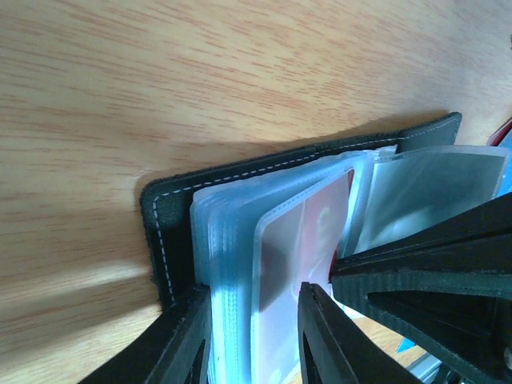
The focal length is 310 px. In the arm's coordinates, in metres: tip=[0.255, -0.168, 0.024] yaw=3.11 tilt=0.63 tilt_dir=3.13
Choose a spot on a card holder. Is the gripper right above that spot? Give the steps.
Card holder: pixel (166, 198)
Spot straight below the gripper: (254, 299)
Gap right in the picture: about -0.018 m
Gap up in the picture: about 0.034 m
Picture right, in the arm's axes = (cos(yaw), sin(yaw)) = (cos(3.11), sin(3.11)) = (-1.000, 0.032)
Picture up, in the arm's axes = (-sin(yaw), cos(yaw)) = (-0.032, -1.000)
Move = gap right * picture right + gap up * picture up = -0.018 * (-1.000, 0.032) + 0.034 * (-0.032, -1.000) = (0.017, -0.035) m
New position = tip + move = (0.255, -0.168) + (0.017, -0.035) = (0.272, -0.203) m
Distance to move = sqrt(0.017^2 + (-0.035)^2) = 0.039 m
Lined up (within 0.02 m)? 0.039 >= 0.02, so no
